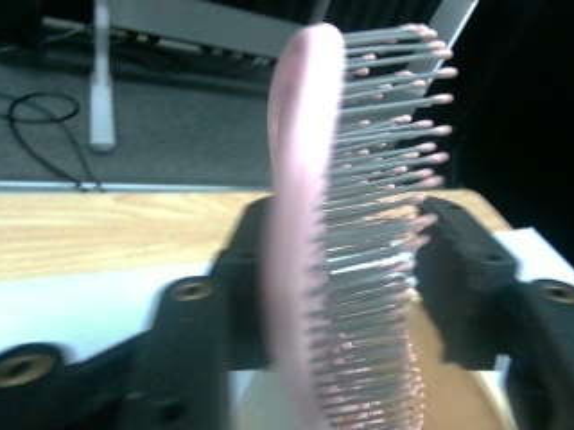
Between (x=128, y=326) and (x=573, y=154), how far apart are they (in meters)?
1.253

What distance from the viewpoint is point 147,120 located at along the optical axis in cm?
144.9

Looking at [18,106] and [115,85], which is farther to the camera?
[115,85]

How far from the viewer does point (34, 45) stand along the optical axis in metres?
1.372

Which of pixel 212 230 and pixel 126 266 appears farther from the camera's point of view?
pixel 212 230

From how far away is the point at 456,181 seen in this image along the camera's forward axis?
1442 millimetres

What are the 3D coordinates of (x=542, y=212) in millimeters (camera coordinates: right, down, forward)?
(790, -8, 1142)

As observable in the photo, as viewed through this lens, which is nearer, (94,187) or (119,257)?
(119,257)

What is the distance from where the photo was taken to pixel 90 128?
4.216ft

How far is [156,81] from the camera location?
165.6cm

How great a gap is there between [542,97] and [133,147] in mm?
1306

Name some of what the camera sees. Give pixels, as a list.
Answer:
- brush (321, 223)

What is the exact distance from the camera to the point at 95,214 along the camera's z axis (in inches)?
12.62

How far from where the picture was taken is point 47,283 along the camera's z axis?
9.72 inches

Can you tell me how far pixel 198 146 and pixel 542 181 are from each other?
1.155 metres

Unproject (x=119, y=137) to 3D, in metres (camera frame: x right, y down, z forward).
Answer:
(-0.556, -0.260, 1.339)

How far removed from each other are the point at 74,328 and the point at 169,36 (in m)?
1.436

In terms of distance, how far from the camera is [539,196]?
3.785 feet
